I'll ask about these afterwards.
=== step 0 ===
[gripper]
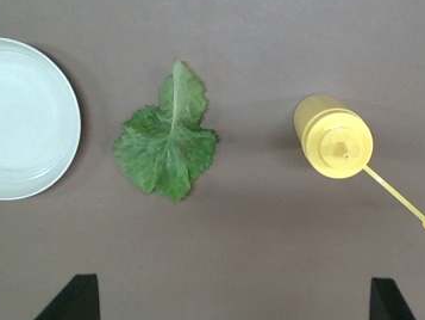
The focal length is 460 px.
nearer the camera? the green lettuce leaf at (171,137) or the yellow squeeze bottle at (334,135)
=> The yellow squeeze bottle
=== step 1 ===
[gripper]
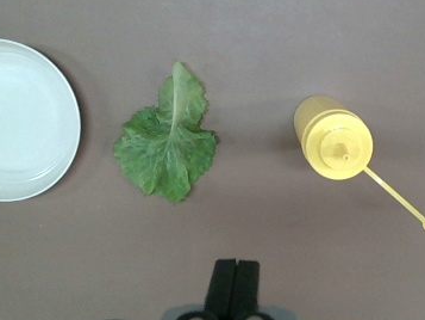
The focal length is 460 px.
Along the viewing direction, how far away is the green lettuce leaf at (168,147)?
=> 56.1 cm
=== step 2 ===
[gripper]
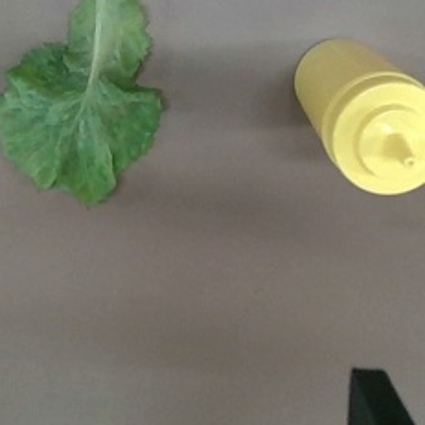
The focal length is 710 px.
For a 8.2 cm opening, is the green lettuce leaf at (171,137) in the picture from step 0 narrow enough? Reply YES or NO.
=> NO
